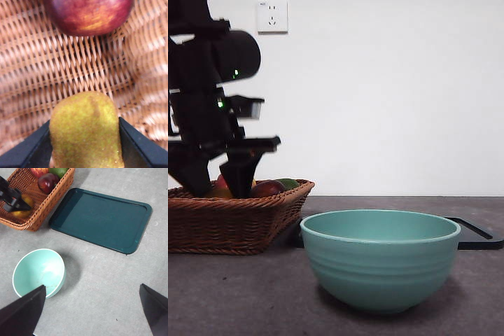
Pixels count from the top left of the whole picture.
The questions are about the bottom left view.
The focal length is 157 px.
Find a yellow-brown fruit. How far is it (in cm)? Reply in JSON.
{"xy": [27, 200], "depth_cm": 46.9}
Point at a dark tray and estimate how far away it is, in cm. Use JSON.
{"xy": [100, 218], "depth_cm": 44.6}
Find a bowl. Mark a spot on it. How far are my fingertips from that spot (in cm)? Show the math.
Where the fingertips would meet: pixel (94, 289), depth: about 12.3 cm
Bowl: pixel (39, 271), depth: about 40.8 cm
Forward = object depth - fingertip depth = 40.8 - 12.3 = 28.5 cm
Right of the fingertips: about -13.9 cm
Down from the fingertips: about 2.3 cm
Total distance = sqrt(forward^2 + right^2 + down^2) = sqrt(28.5^2 + (-13.9)^2 + 2.3^2) = 31.8 cm
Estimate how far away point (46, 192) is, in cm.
48.1
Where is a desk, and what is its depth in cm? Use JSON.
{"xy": [118, 283], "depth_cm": 36.3}
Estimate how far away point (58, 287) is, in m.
0.334
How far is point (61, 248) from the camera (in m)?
0.430
